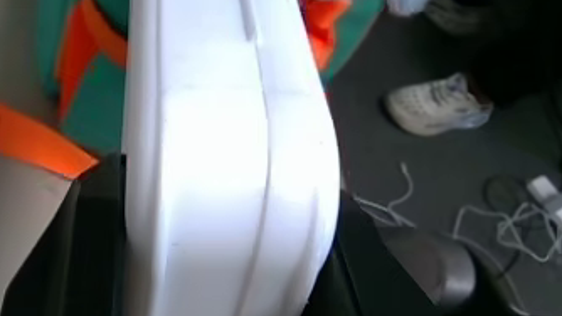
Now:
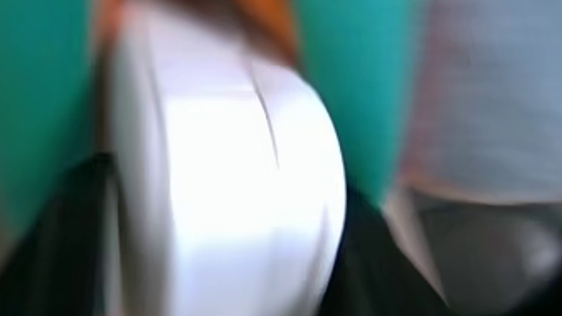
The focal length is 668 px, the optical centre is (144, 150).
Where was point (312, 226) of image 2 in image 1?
moved
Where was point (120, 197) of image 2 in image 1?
out of view
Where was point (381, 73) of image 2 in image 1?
out of view
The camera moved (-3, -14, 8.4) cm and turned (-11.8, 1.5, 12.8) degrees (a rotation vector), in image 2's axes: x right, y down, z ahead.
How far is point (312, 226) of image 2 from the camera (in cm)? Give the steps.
In image 1: it moved, so can't triangulate
Depth by eye ≈ 9.4 cm
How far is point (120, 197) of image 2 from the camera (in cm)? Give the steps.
In image 1: out of view, so can't triangulate
Depth by eye ≈ 10.9 cm
